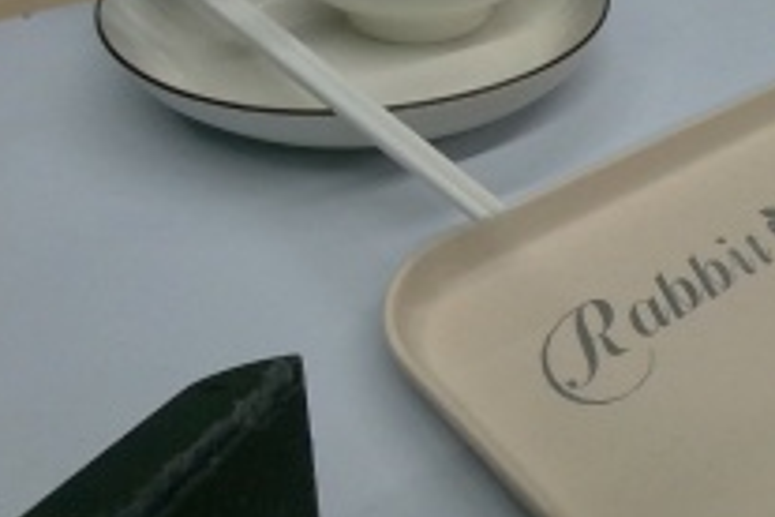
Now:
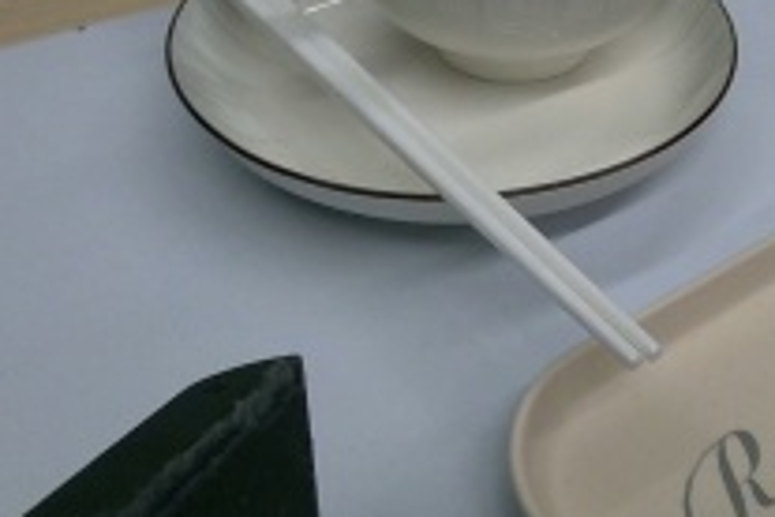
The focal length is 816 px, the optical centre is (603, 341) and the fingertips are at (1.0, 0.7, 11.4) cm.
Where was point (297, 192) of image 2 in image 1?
[209, 121]
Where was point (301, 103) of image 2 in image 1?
[223, 63]
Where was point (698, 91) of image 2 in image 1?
[575, 37]
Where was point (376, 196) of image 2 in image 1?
[275, 113]
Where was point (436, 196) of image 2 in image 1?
[328, 111]
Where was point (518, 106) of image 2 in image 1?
[420, 61]
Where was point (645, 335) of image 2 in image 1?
[510, 216]
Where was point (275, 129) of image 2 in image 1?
[197, 80]
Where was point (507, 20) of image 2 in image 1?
out of view
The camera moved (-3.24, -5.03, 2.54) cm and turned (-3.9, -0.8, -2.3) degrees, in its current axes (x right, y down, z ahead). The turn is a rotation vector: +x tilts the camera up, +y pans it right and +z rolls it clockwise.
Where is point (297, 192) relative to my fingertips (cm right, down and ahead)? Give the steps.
In image 1: (209, 121)
Lens distortion: small
Corrected for the turn = (209, 121) rotated by (3.9, 0.8, 2.3) degrees = (225, 46)
Parallax in y = 46 - 192 = -146 px
Pixels from centre = 46 - 341 = -295 px
Depth = (focal length × move down - pixels from centre × move ahead) / parallax = (816 × (-5.03) - (-295) × 2.54) / (-146) = (-4104.48 - (-749.3)) / (-146) = -3355.18 / (-146) = 23.0 cm
Right of the camera = (x - centre x) × depth / focal length = (297 - 603) × 23.0 / 816 = -8.6 cm
Down from the camera = (y - centre y) × depth / focal length = (192 - 341) × 23.0 / 816 = -4.2 cm
From the fingertips = (right, down, depth) - fingertips = (-8.6, -4.2, 23.0) - (1.0, 0.7, 11.4) = (-9.6, -4.9, 11.6) cm
Between the fingers? no
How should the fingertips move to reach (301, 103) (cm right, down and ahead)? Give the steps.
In image 1: (223, 63)
Lens distortion: small
Corrected for the turn = (223, 63) rotated by (3.9, 0.8, 2.3) degrees = (240, -14)
Parallax in y = -14 - 103 = -117 px
Pixels from centre = -14 - 341 = -355 px
Depth = (focal length × move down - pixels from centre × move ahead) / parallax = (816 × (-5.03) - (-355) × 2.54) / (-117) = (-4104.48 - (-901.7)) / (-117) = -3202.78 / (-117) = 27.4 cm
Right of the camera = (x - centre x) × depth / focal length = (301 - 603) × 27.4 / 816 = -10.1 cm
Down from the camera = (y - centre y) × depth / focal length = (103 - 341) × 27.4 / 816 = -8.0 cm
From the fingertips = (right, down, depth) - fingertips = (-10.1, -8.0, 27.4) - (1.0, 0.7, 11.4) = (-11.1, -8.7, 16.0) cm
Between the fingers? no
